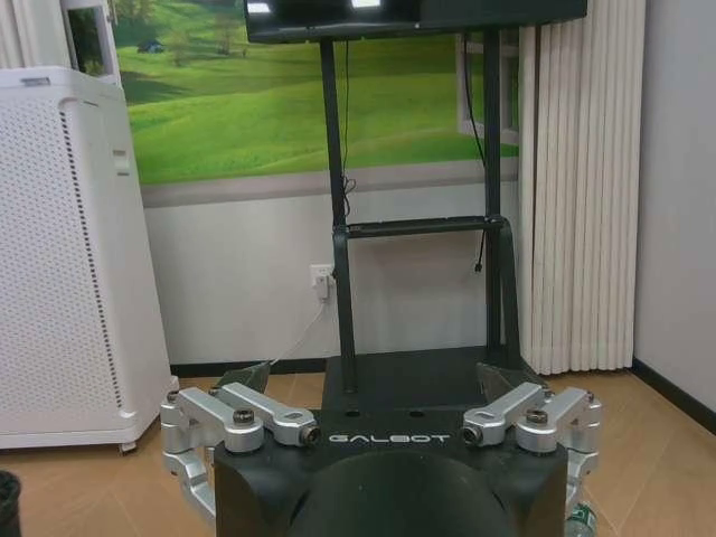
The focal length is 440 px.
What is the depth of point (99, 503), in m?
1.094
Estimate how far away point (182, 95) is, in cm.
152.5
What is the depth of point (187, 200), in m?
1.610
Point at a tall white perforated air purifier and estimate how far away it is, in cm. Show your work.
Location: (85, 379)
Endpoints: (87, 76), (87, 443)
Apparent size = 443 - 76 = 367 px
Real size ≈ 100.6 cm
Depth = focal length × real size / apparent size = 440 × 100.6 / 367 = 120.6 cm
